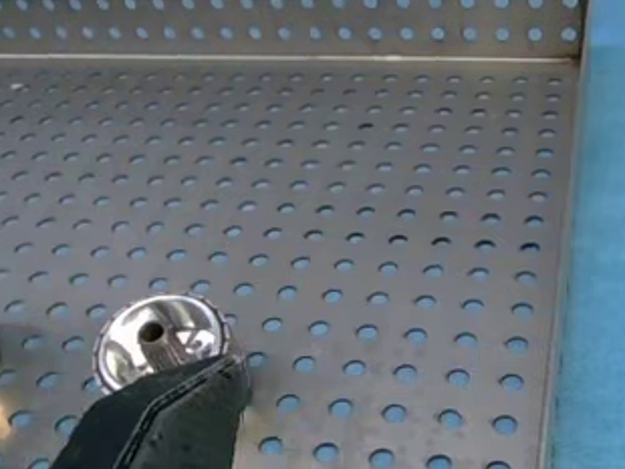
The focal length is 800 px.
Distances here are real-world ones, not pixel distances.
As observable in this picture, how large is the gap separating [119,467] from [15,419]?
0.183 metres

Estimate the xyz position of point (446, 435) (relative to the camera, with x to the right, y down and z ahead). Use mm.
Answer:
(35, 53, 201)

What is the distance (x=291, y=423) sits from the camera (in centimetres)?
21.4

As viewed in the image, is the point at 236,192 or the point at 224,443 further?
the point at 236,192

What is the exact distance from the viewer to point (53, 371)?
251 millimetres

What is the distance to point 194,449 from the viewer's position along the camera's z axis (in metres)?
0.084

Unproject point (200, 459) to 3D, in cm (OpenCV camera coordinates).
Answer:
(-1.2, 2.4, 8.5)

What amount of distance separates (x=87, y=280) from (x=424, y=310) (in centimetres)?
11.9

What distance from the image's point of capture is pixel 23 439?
230mm

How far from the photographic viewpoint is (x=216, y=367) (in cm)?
9.6

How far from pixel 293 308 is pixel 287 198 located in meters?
0.063

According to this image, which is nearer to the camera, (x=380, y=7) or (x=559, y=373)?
(x=559, y=373)

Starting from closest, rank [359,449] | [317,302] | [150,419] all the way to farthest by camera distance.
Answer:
[150,419], [359,449], [317,302]

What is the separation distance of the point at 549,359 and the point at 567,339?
1.15 inches

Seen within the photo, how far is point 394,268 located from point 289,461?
0.270 ft

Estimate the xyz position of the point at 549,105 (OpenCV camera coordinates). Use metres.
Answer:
(0.097, -0.053, 0.322)

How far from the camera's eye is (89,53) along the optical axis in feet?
1.393

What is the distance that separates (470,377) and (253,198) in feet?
0.409

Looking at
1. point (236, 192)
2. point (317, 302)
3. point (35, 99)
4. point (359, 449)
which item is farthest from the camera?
point (35, 99)

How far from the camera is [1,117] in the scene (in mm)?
389

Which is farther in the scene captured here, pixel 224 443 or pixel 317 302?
pixel 317 302

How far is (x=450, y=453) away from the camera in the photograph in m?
0.196

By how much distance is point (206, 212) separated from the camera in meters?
0.305
